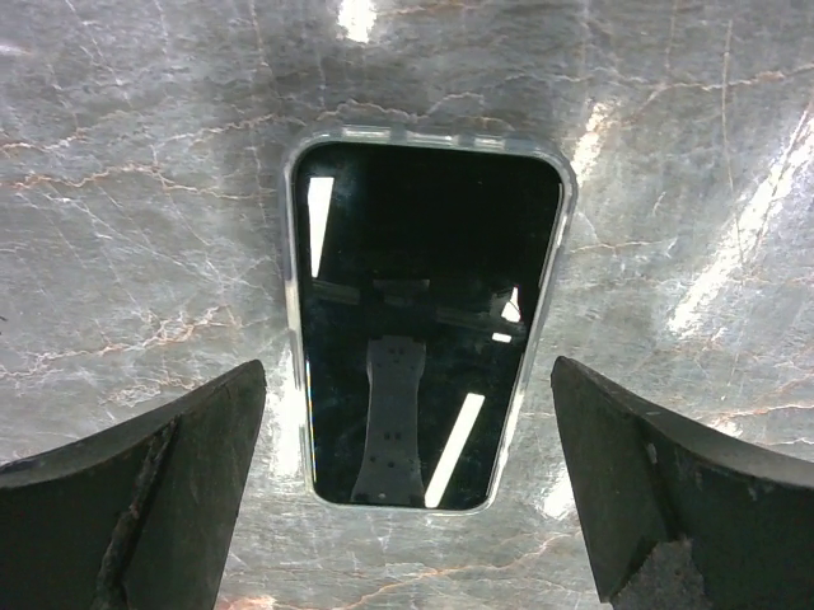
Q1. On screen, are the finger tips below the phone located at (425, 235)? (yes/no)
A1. Yes.

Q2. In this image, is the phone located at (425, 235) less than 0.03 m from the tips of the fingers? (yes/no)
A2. No.

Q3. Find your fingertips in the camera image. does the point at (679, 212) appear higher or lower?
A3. Higher.

